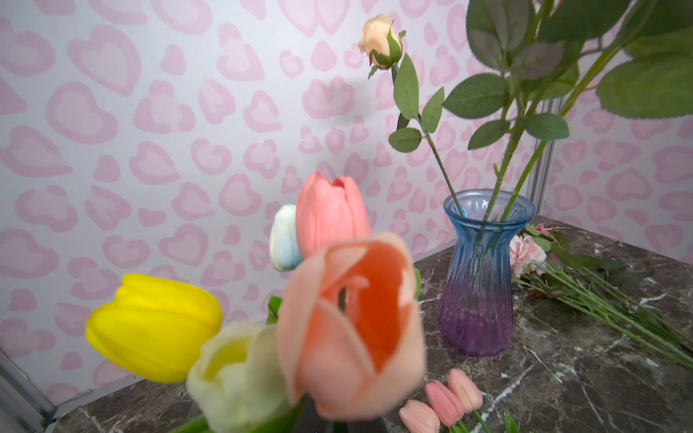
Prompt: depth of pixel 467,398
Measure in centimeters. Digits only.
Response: 6.5

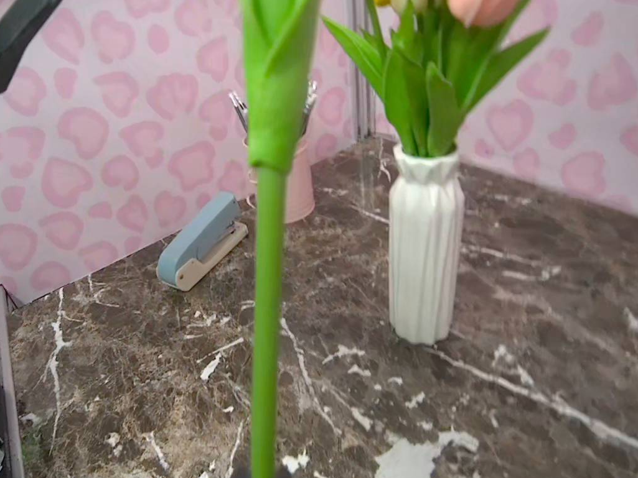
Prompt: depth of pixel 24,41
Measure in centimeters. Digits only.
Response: 14.4

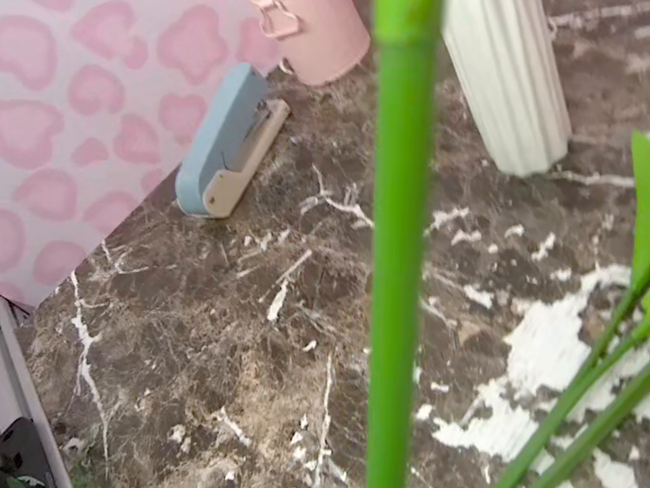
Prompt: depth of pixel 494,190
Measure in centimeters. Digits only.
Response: 38.9

